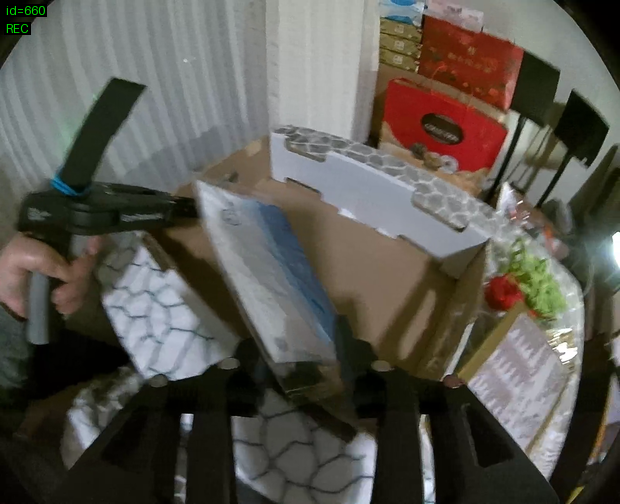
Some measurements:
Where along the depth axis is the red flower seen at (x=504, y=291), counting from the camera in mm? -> 165
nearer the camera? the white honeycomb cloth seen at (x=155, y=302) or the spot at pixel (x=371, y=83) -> white honeycomb cloth seen at (x=155, y=302)
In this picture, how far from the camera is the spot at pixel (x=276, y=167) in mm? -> 269
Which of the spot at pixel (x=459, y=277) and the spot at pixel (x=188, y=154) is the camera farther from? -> spot at pixel (x=188, y=154)
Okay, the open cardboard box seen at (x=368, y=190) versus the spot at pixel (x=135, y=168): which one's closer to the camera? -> open cardboard box seen at (x=368, y=190)
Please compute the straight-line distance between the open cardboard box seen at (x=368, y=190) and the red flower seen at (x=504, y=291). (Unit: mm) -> 167
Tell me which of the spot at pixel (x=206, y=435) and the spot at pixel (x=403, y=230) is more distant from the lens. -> spot at pixel (x=403, y=230)
